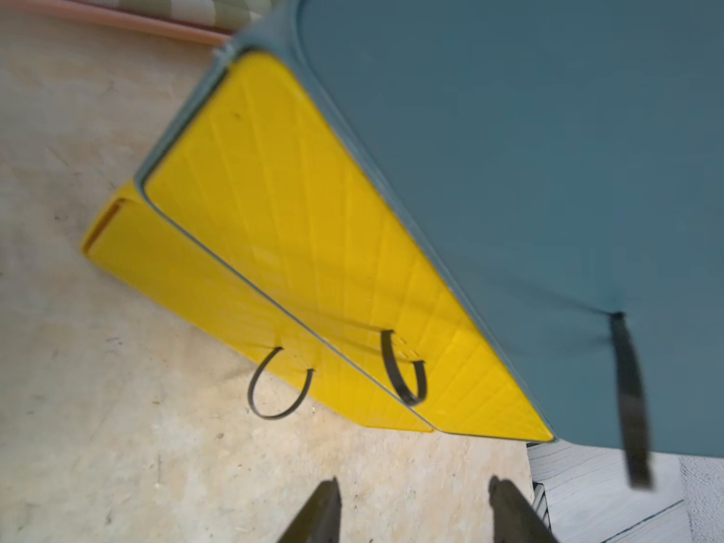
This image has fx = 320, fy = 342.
If the hand keeps moving straight where it points, how far until the fingertips are level with the yellow drawers at pixel x=315, y=239, in inches? 1.1
How far must the end effector travel sideways and vertically to aim directly at the yellow drawers at pixel x=315, y=239, in inches? Positive means right and up. (-1.0, 2.4)
